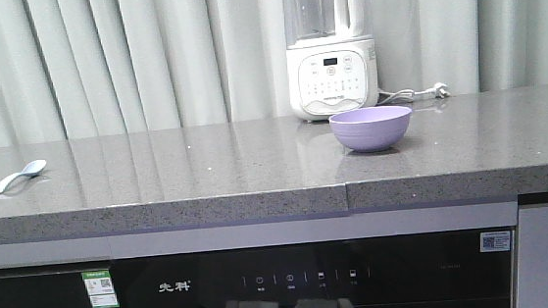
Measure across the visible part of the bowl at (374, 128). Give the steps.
Real size ≈ 11.5 cm
Endpoints: (333, 132), (406, 126)
Size in the image = √((406 - 333)² + (132 - 126)²) = 73 px
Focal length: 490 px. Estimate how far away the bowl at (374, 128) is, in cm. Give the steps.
Depth = focal length · real size / size in the image = 490 · 11.5 / 73 = 77.2 cm
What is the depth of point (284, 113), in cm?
127.7
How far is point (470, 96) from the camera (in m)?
1.163
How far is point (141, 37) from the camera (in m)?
1.247
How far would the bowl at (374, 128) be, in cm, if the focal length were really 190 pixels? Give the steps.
Depth = focal length · real size / size in the image = 190 · 11.5 / 73 = 29.9 cm
